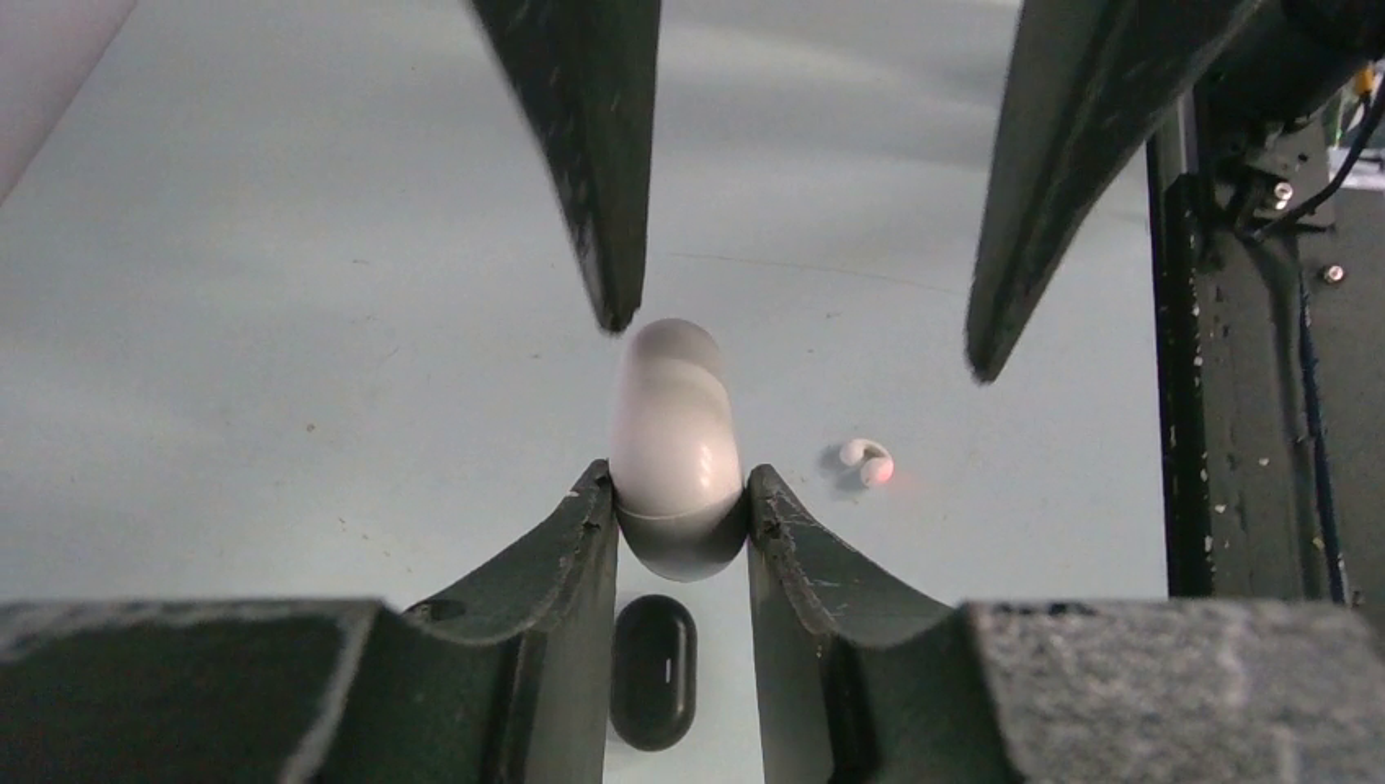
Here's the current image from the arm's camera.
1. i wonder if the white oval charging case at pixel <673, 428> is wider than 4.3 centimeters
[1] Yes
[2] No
[2]
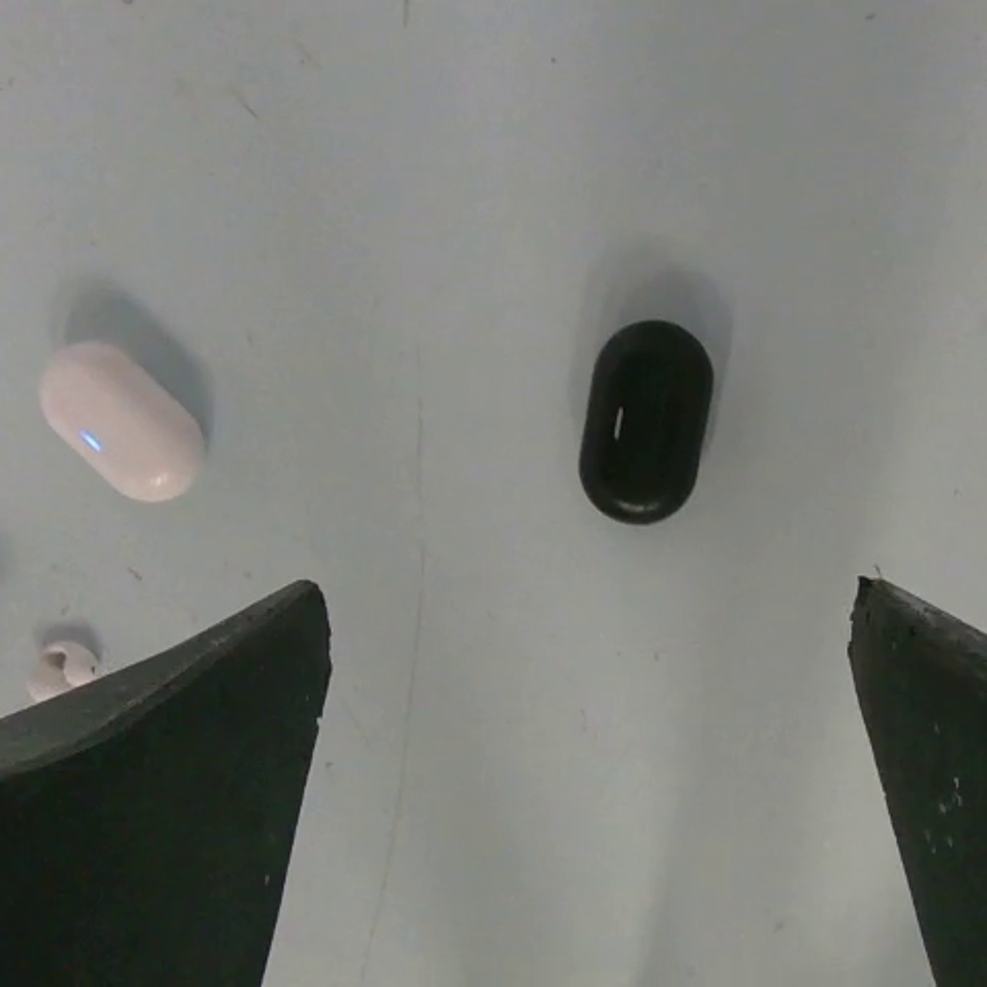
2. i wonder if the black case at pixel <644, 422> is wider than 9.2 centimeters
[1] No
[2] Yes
[1]
